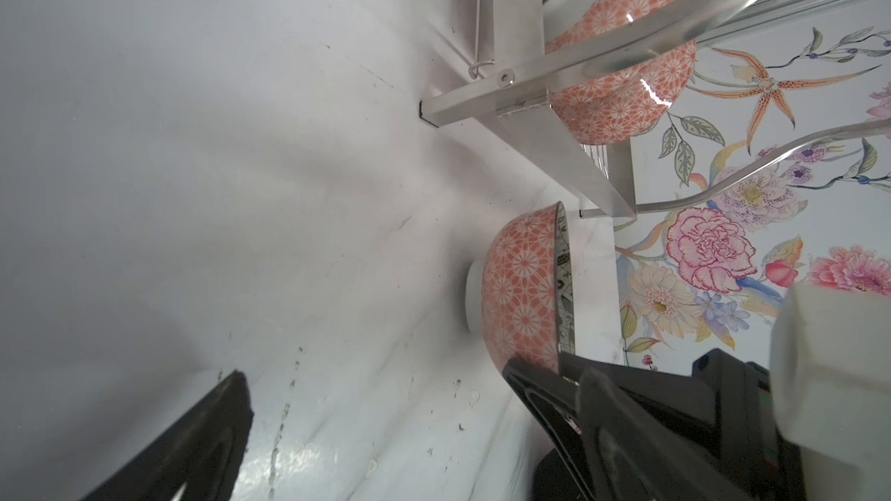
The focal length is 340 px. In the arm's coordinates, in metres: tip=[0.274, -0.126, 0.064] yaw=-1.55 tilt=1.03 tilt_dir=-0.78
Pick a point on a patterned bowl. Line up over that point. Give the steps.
Patterned bowl: at (521, 294)
Going straight down, the gripper lands at: (296, 358)
Error right in the picture ≈ 0.093 m
Error up in the picture ≈ 0.018 m
Picture right, in the arm's axes = (cos(yaw), sin(yaw)) = (cos(-1.55), sin(-1.55)) = (0.021, -1.000)
Picture up, in the arm's axes = (-sin(yaw), cos(yaw)) = (1.000, 0.021)
Move = error right * picture right + error up * picture up = 0.093 * (0.021, -1.000) + 0.018 * (1.000, 0.021) = (0.020, -0.093) m
Target = tip + move = (0.274, -0.126) + (0.020, -0.093) = (0.294, -0.219) m
Length of the move = sqrt(0.020^2 + (-0.093)^2) = 0.095 m
Lined up before the move (within 0.02 m)? 0.095 >= 0.02, so no
